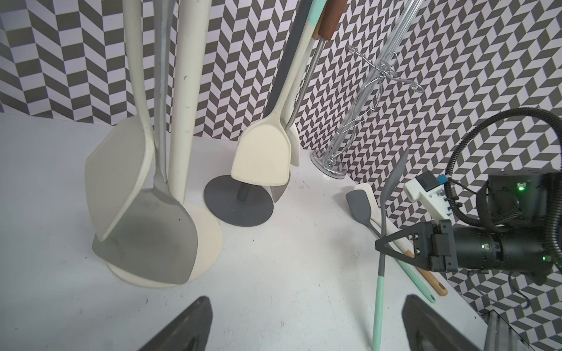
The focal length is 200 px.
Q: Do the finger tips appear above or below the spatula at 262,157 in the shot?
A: below
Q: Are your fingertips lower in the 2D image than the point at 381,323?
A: no
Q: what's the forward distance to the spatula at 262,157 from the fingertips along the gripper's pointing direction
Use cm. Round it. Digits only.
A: 23
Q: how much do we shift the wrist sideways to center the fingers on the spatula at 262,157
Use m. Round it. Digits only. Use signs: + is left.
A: +0.06
